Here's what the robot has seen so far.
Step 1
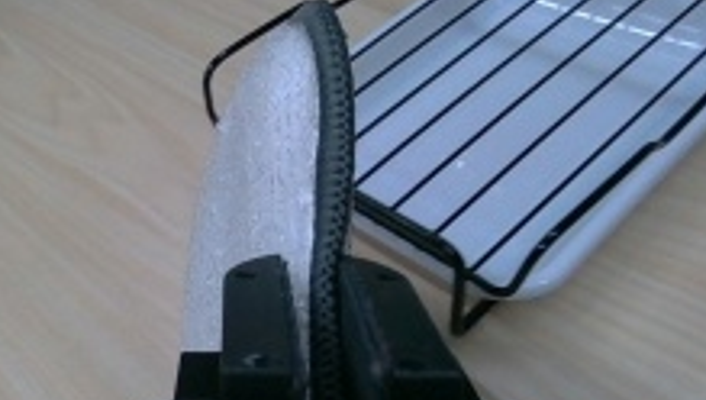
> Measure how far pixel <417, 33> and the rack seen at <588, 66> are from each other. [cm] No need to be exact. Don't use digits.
eight centimetres
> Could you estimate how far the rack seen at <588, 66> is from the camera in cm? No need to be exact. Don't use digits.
thirty-two centimetres
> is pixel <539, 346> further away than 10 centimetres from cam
yes
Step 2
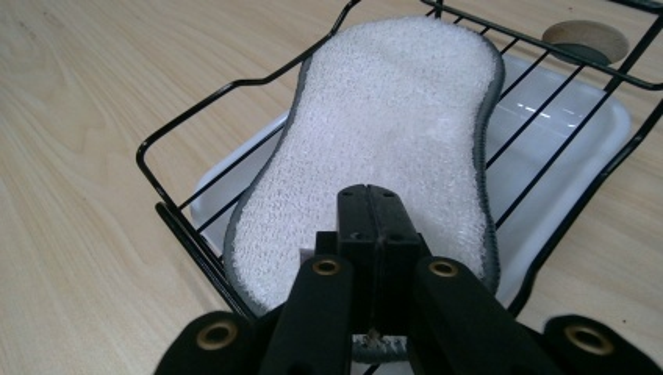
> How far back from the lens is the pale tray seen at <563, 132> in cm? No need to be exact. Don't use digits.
sixteen centimetres
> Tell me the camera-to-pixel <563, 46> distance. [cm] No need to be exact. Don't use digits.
twenty-two centimetres
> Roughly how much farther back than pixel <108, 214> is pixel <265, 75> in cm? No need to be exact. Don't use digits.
five centimetres
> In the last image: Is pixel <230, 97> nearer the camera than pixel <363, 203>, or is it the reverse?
pixel <363, 203>
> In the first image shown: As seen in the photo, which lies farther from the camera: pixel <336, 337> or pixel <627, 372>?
pixel <627, 372>
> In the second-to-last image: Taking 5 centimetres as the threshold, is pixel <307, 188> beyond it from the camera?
yes
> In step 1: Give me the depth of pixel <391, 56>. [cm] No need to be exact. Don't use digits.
thirty-five centimetres
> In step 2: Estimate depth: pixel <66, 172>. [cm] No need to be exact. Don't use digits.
twenty-two centimetres
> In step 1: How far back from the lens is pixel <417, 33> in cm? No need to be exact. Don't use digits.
thirty-six centimetres
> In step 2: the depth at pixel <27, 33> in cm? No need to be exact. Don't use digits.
thirty-three centimetres
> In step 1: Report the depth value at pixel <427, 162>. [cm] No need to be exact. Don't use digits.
thirty centimetres
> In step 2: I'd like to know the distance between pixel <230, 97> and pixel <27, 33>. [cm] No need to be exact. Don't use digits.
twenty-six centimetres
